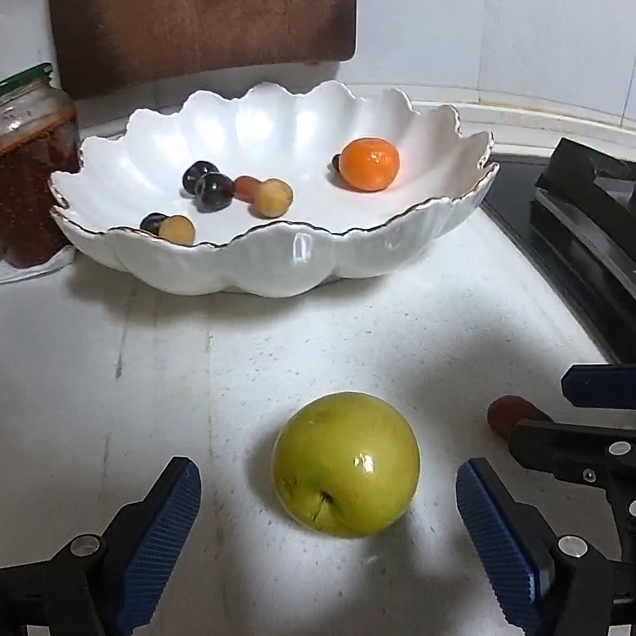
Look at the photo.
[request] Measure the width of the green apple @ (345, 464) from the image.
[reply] 0.046 metres.
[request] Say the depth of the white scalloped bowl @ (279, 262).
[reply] 0.162 metres.
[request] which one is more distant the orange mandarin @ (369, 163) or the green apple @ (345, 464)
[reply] The orange mandarin.
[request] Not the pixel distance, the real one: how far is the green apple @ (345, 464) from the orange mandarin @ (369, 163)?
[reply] 0.231 metres.
